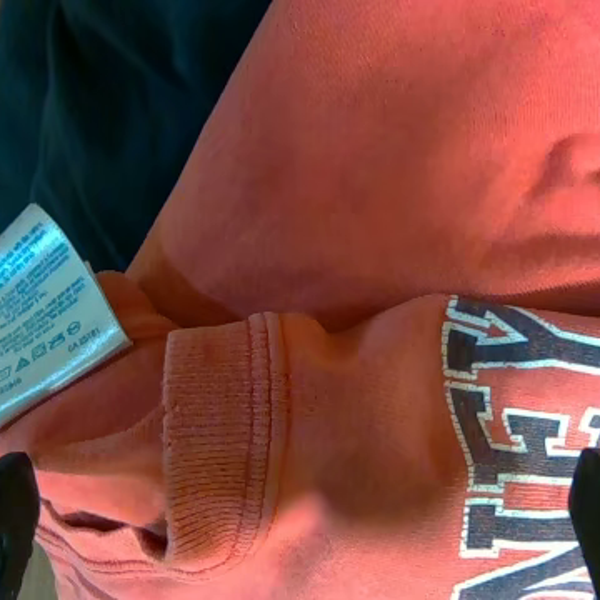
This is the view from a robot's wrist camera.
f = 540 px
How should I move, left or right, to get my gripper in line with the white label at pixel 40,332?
left

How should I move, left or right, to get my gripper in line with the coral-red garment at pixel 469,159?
right

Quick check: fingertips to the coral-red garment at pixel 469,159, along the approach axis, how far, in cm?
4.4 centimetres

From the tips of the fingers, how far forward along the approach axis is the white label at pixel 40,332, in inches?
0.9 inches

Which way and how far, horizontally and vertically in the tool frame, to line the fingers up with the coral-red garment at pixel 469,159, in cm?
3.6 centimetres right, then 5.0 centimetres up

